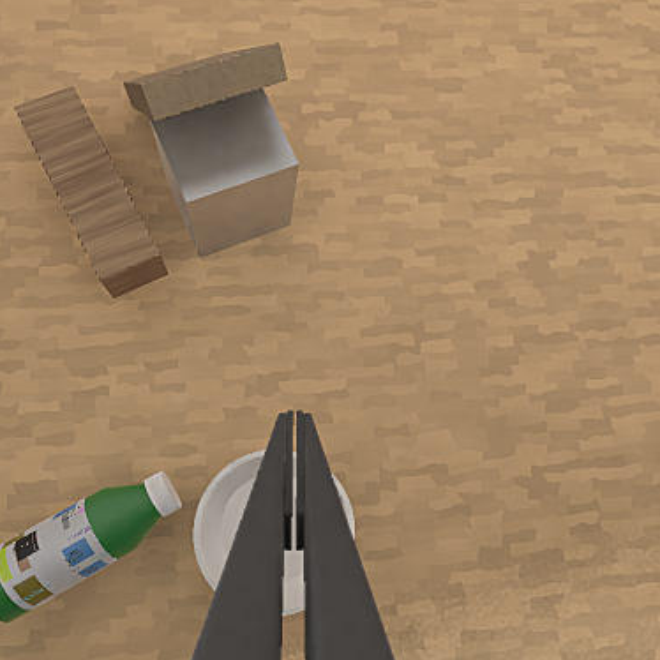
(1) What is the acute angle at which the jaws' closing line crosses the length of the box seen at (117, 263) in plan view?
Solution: 62°
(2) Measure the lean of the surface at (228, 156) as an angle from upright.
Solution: 90°
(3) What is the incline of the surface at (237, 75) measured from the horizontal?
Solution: 43°
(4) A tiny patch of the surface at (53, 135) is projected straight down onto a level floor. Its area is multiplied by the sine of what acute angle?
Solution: 90°
